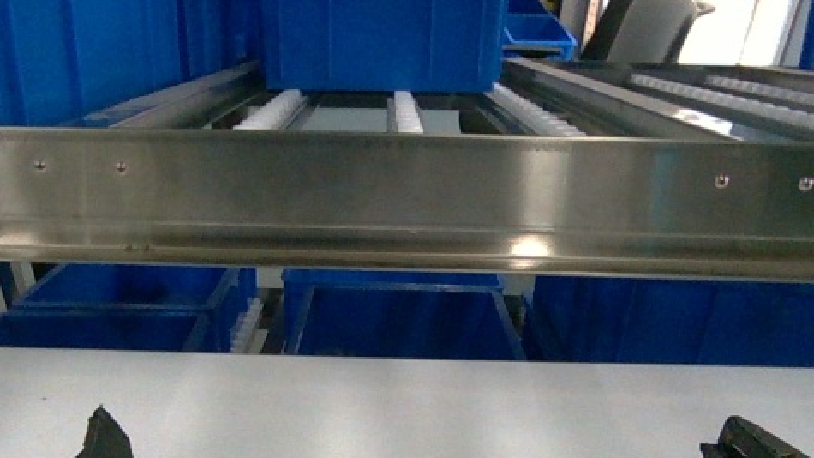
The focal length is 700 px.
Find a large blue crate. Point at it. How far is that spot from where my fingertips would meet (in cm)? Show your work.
Where the fingertips would meet: pixel (421, 457), depth ≈ 10.0 cm
Large blue crate: pixel (422, 23), depth ≈ 89.1 cm
Ahead = object depth − fingertip depth = 89.1 − 10.0 = 79.1 cm
Right of the fingertips ≈ 7.0 cm
Down from the fingertips ≈ -37.8 cm
Distance = √(ahead² + right² + down²) = √(79.1² + 7.0² + (-37.8)²) = 87.9 cm
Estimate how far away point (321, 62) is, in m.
0.911
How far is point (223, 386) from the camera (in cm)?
53.3
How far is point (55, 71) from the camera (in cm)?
55.4
